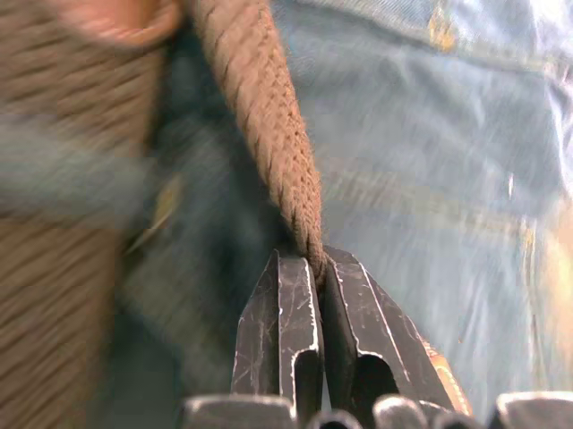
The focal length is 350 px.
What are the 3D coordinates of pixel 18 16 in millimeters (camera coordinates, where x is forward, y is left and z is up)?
(81, 62, 45)

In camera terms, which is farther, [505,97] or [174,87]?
[505,97]

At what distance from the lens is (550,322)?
18.0 centimetres

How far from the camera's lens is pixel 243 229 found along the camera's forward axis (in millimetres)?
102

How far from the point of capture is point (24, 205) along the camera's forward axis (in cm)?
8.4

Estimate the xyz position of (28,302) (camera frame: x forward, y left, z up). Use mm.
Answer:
(81, 60, -21)

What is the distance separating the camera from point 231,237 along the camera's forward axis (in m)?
0.103

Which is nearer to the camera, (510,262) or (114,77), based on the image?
(114,77)

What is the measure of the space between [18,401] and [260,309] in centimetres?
6.3

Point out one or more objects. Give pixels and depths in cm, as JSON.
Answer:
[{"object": "braided strap", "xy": [269, 134], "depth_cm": 7.8}]

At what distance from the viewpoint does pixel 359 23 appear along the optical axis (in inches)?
5.44

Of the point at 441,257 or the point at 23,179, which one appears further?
the point at 441,257

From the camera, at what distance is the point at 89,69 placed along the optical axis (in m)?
0.086

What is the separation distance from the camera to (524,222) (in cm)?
18.3

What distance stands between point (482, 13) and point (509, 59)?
29 millimetres

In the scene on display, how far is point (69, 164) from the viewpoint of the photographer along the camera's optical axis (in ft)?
0.280

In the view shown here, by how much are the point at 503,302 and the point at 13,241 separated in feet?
0.620

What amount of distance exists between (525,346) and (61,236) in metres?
0.197
